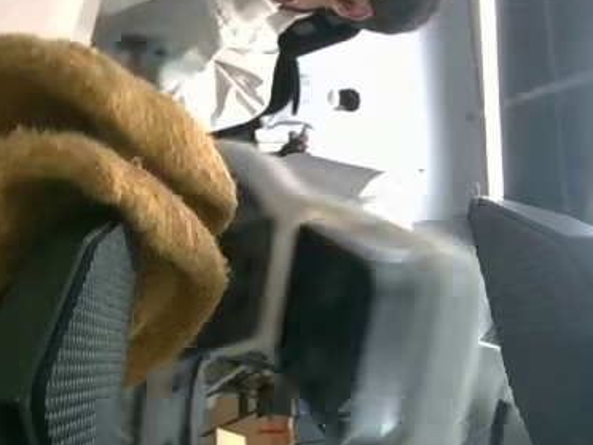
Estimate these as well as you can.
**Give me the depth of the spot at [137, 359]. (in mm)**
The distance from the camera to the spot at [137, 359] is 118 millimeters.

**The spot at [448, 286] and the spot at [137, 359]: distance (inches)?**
A straight line from the spot at [448, 286] to the spot at [137, 359] would be 2.4 inches long.

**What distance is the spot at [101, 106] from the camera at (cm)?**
Along the camera's viewing axis, the spot at [101, 106] is 8.6 centimeters out.

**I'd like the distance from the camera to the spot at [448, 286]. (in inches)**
In this image, the depth of the spot at [448, 286] is roughly 5.0 inches.

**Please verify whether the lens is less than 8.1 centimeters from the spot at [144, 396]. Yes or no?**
No.

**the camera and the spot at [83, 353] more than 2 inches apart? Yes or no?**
Yes.

